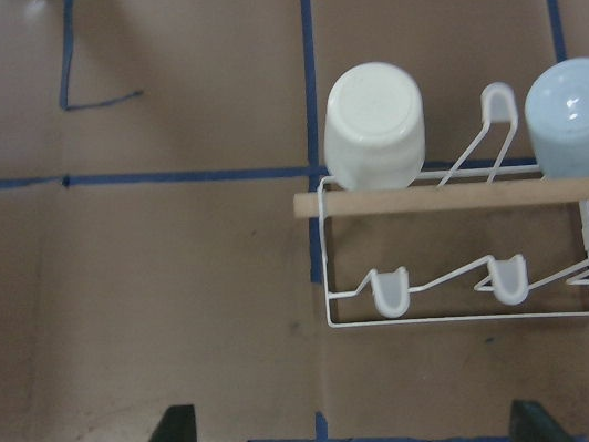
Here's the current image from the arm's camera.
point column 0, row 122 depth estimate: 512 mm.
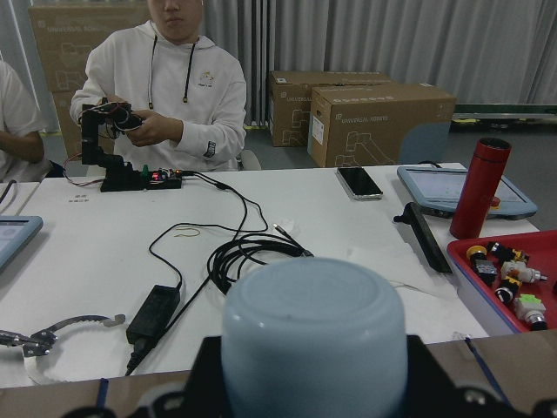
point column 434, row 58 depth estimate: 3311 mm.
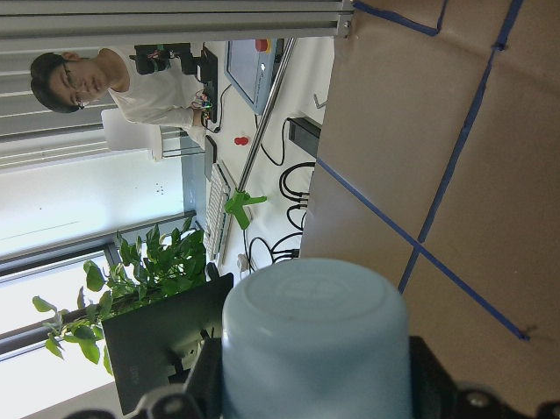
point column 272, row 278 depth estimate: 132 mm.
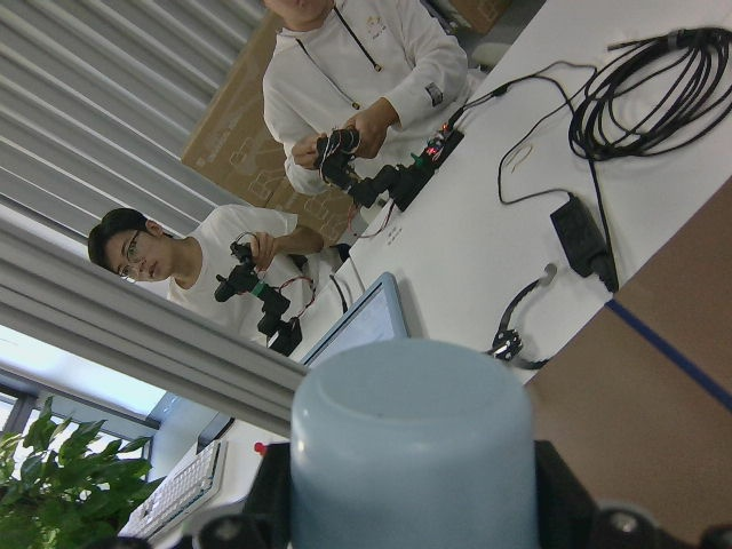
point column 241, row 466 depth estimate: 1122 mm.
